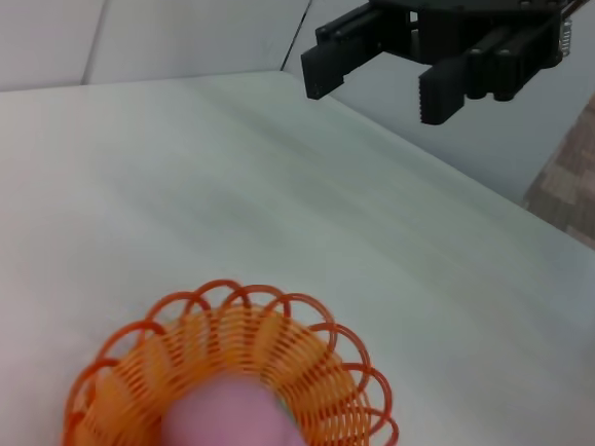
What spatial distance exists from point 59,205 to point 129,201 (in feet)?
0.17

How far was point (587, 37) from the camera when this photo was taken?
748 millimetres

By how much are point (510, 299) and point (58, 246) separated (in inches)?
15.82

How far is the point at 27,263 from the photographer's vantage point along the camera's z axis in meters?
0.36

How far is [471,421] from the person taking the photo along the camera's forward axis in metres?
0.41

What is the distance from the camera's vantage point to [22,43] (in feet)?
1.62

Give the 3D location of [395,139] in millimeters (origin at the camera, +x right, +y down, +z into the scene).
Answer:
(134, -116, 865)

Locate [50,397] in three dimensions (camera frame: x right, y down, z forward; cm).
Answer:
(-11.7, 8.3, 29.7)

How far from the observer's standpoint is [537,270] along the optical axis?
669 mm

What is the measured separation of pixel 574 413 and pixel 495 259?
20.9cm

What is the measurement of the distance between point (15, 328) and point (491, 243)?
1.658 feet

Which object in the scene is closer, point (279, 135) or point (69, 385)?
point (69, 385)

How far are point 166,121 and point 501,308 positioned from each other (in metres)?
0.35

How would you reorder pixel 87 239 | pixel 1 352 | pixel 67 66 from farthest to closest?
pixel 67 66
pixel 87 239
pixel 1 352

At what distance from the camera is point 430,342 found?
46.7 centimetres

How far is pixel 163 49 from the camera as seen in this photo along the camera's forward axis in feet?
2.13

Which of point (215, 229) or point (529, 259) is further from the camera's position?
point (529, 259)

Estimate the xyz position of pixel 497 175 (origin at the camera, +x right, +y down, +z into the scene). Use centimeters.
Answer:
(27.0, -6.5, 85.3)

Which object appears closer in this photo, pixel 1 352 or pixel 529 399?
pixel 1 352

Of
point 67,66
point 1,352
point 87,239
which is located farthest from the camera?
point 67,66

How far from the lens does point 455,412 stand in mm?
411

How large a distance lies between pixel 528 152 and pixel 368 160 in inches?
9.03

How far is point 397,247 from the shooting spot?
0.58 m
